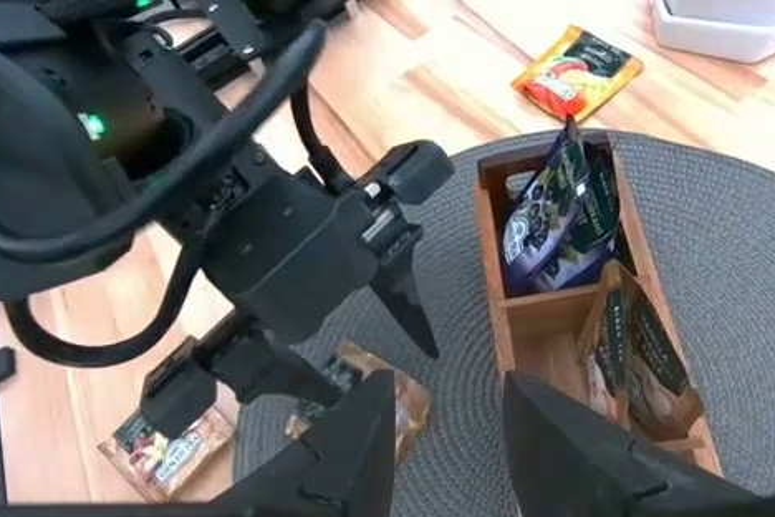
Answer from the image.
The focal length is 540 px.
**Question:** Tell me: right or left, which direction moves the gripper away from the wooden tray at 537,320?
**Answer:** left

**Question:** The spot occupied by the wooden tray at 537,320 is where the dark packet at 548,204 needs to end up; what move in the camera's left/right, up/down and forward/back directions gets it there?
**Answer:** left by 0.1 inches, down by 2.2 inches and forward by 0.4 inches

